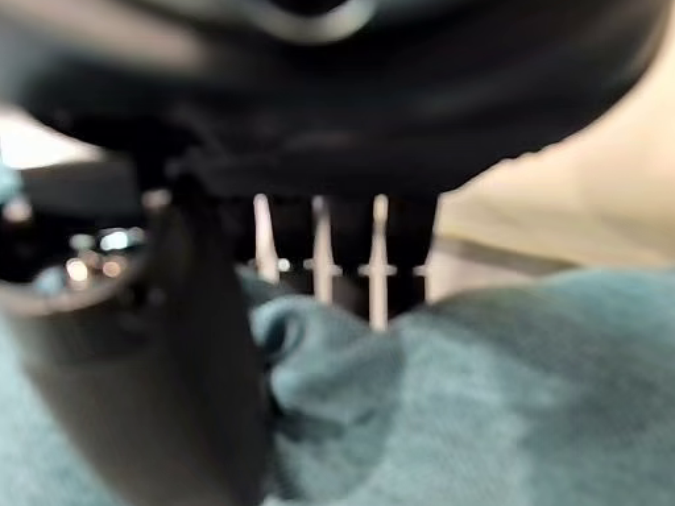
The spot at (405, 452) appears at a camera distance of 9 cm.
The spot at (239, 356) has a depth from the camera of 7 cm.
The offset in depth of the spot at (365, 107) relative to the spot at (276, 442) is -4 cm.
